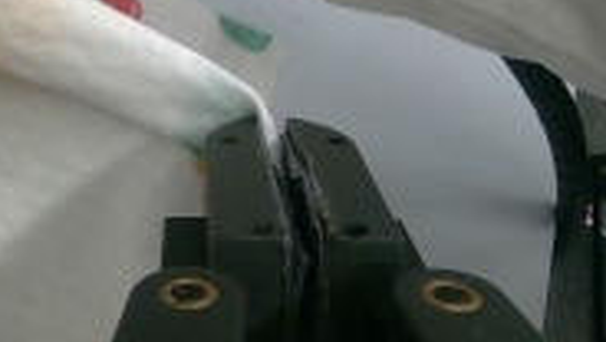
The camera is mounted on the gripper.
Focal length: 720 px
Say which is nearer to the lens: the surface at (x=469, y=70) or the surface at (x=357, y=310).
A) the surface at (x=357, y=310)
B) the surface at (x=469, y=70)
A

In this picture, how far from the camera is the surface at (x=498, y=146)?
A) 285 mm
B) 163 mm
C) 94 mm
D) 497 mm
A

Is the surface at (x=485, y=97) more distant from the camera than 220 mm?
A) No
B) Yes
B

